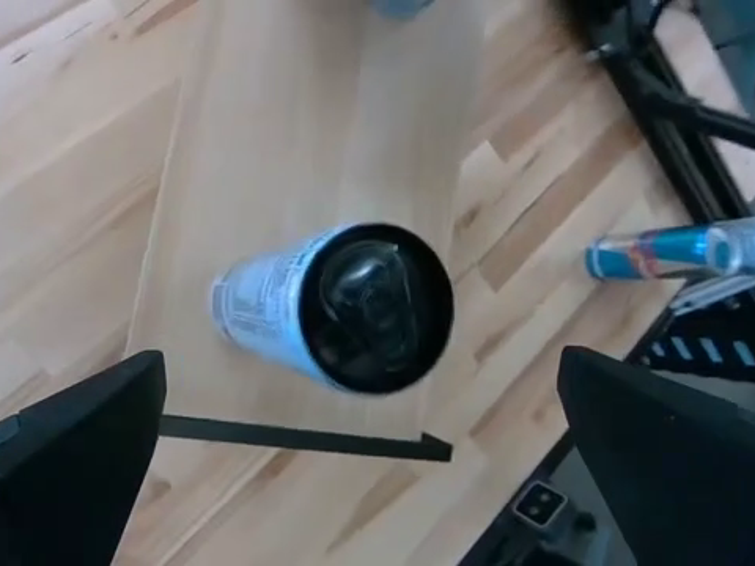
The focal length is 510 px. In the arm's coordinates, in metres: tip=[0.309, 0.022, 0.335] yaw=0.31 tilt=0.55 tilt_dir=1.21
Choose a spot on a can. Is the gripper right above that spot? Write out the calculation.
Can: pixel (335, 305)
Where the gripper would land: (283, 360)
Gap right in the picture: about 0.014 m
Gap up in the picture: about 0.017 m
Picture right, in the arm's axes = (cos(yaw), sin(yaw)) = (cos(0.31), sin(0.31)) = (0.952, 0.305)
Picture up, in the arm's axes = (-sin(yaw), cos(yaw)) = (-0.305, 0.952)
Move = gap right * picture right + gap up * picture up = 0.014 * (0.952, 0.305) + 0.017 * (-0.305, 0.952) = (0.008, 0.020) m
New position = tip + move = (0.309, 0.022) + (0.008, 0.020) = (0.317, 0.042) m
Distance to move = sqrt(0.008^2 + 0.020^2) = 0.022 m
Lined up (within 0.02 m)? 0.022 >= 0.02, so no
